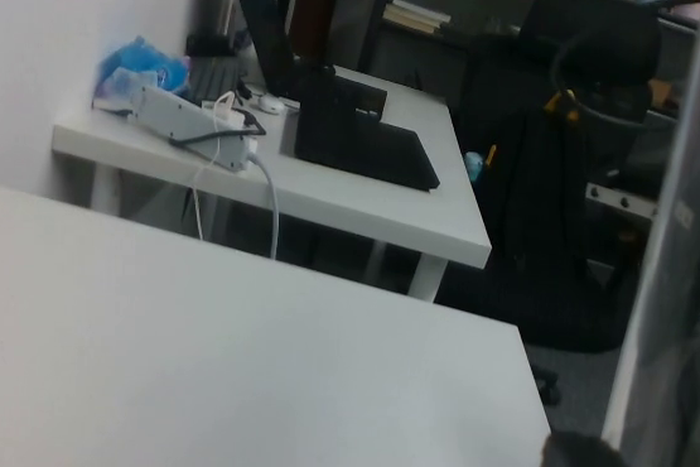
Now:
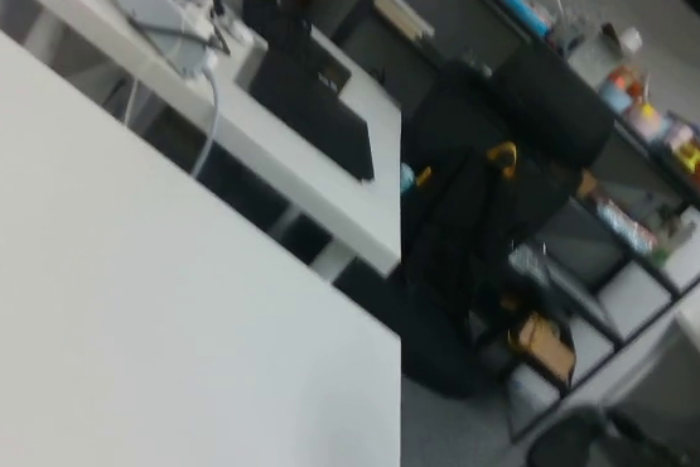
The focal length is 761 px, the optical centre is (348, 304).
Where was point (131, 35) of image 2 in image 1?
[176, 154]
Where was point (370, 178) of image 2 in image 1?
[436, 185]
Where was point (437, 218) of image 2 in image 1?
[520, 189]
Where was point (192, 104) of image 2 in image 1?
[249, 190]
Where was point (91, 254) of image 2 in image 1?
[209, 367]
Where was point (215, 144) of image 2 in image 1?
[282, 216]
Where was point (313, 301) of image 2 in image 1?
[421, 326]
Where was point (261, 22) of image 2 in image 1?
[287, 86]
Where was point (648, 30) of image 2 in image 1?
out of view
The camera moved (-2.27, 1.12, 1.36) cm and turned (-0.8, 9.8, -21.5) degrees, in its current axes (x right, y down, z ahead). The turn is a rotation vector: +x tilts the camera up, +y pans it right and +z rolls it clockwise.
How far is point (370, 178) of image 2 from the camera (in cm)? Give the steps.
In image 1: (436, 185)
Lens distortion: small
Without the rotation = (436, 185) rotated by (0.8, -9.8, 21.5) degrees = (348, 192)
Disparity in x = 348 - 370 = -22 px
Pixels from centre = 348 - 348 = 0 px
Depth = (focal length · move right - pixels from centre · move ahead) / disparity = (761 · (-2.27) - 0 · 1.36) / (-22) = (-1727.47 - 0) / (-22) = -1727.47 / (-22) = 78.5 cm
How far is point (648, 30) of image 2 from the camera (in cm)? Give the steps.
In image 1: out of view, so can't triangulate
Depth ≈ 150.0 cm
